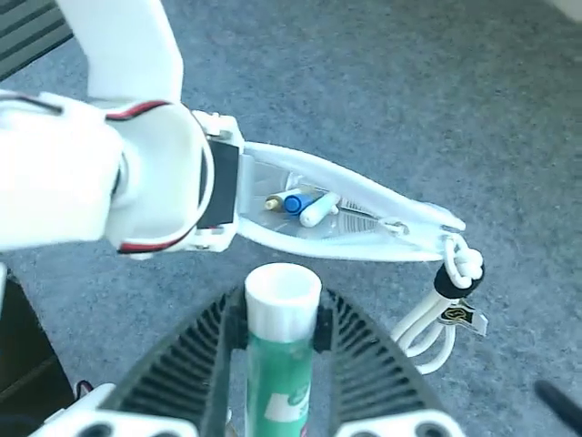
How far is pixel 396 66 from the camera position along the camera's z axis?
443mm

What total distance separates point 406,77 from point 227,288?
0.28 metres

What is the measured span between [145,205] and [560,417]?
1.064 feet

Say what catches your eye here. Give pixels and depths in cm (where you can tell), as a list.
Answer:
- blue-capped pen (293, 201)
- green glue stick (280, 373): 11.9 cm
- white mesh pouch (327, 214)
- small tag (458, 314)

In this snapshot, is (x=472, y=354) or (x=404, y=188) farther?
(x=404, y=188)

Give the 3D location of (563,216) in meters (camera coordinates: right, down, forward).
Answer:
(0.225, -0.002, 0.354)

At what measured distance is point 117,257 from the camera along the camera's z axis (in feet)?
1.31

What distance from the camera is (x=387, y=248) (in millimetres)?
184

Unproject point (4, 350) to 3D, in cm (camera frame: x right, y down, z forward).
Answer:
(-29.2, 12.8, 40.0)

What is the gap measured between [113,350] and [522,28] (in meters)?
0.52

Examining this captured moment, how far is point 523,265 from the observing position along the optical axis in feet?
1.12

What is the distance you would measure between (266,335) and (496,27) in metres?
0.46

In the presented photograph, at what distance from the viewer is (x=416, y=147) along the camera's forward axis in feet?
1.31

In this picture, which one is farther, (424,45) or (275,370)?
(424,45)

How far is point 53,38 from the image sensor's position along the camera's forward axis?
0.53 m

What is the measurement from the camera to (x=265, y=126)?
0.43 m

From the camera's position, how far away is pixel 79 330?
0.37 meters
